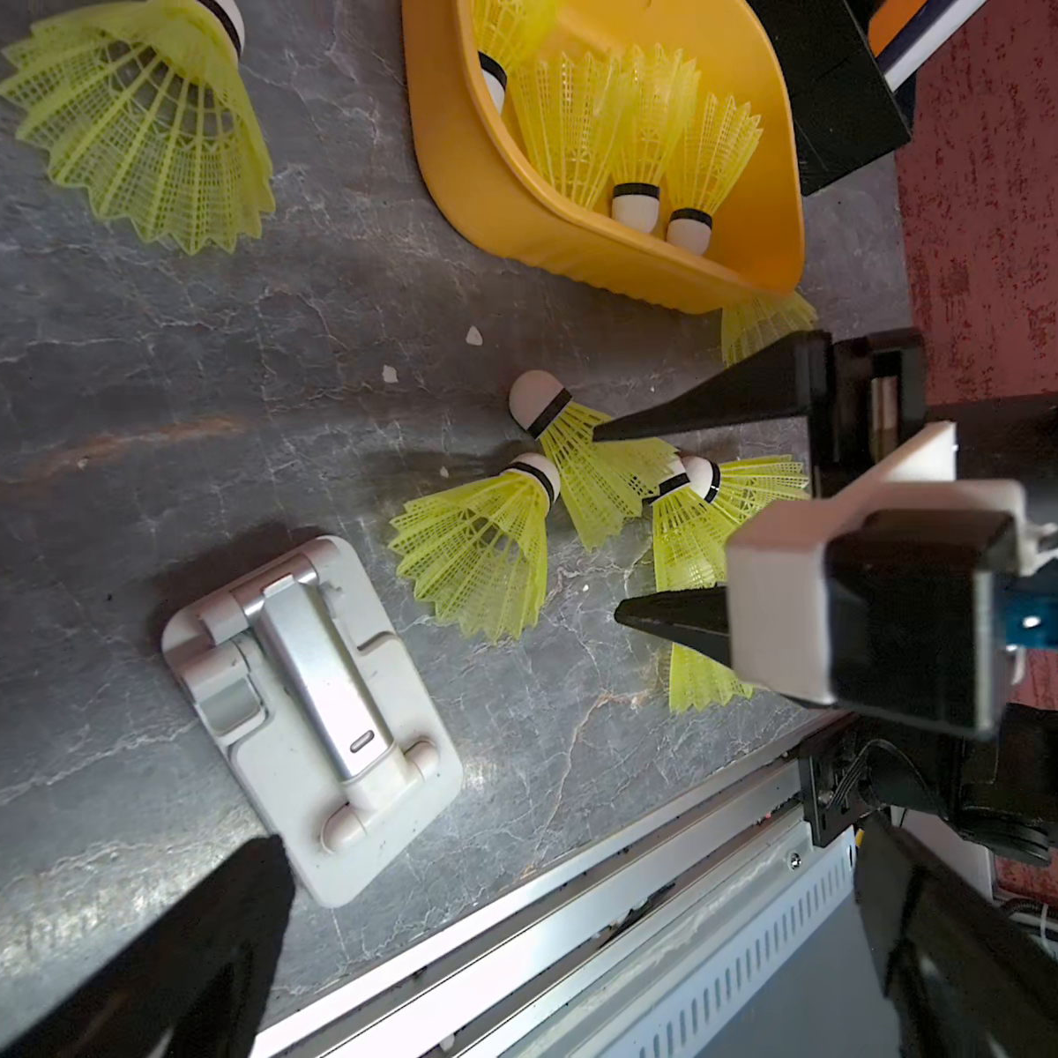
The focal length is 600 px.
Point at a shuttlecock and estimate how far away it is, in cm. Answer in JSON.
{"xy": [468, 541], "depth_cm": 25.4}
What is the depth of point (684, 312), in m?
0.391
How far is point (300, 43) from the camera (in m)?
0.233
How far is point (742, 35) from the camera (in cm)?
35.5
